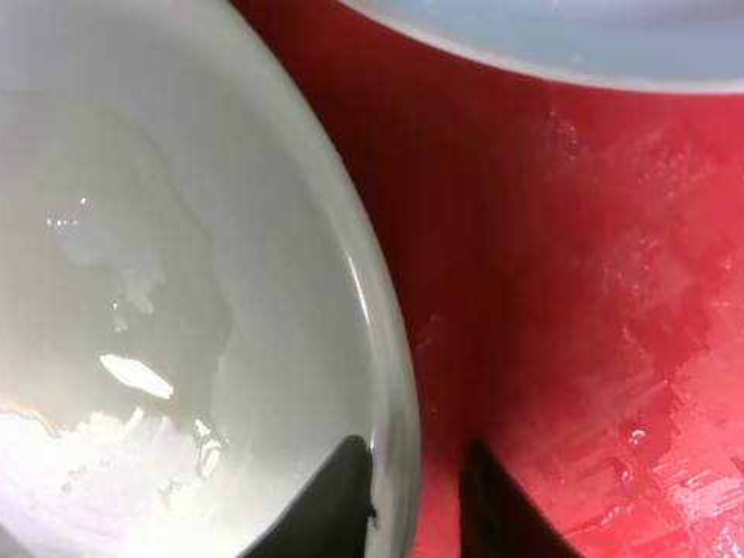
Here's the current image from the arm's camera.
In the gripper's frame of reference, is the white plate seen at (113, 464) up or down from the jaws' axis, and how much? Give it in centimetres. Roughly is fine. 2 centimetres down
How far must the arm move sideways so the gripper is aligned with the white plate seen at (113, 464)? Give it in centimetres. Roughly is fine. 7 centimetres left
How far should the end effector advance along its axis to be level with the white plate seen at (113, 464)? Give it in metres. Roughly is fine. 0.02 metres
